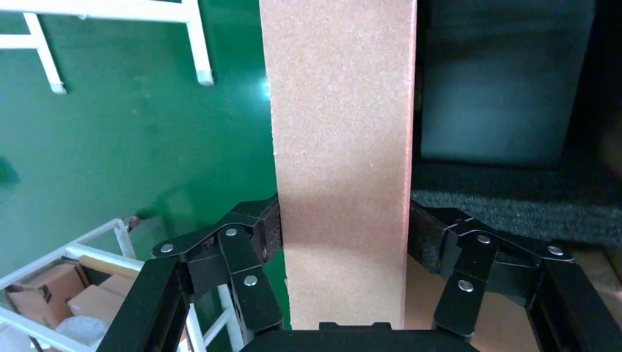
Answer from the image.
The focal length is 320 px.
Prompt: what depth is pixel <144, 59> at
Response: around 54.6 in

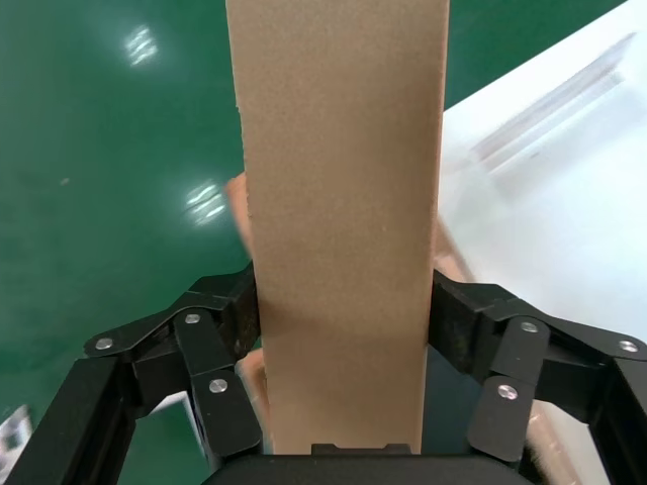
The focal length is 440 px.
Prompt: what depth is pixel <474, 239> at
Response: around 23.0 in

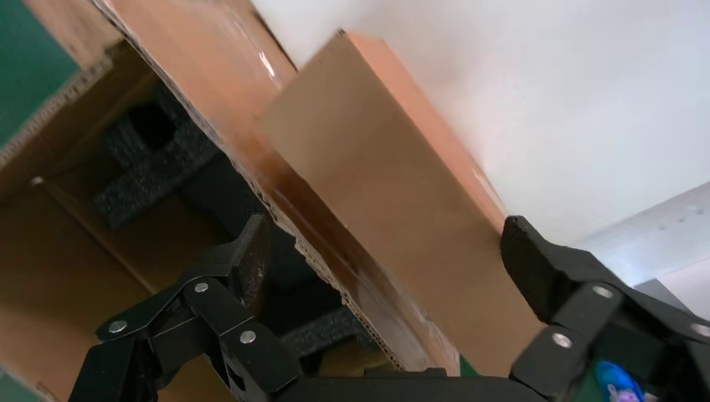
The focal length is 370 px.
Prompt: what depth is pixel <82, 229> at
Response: around 11.1 in

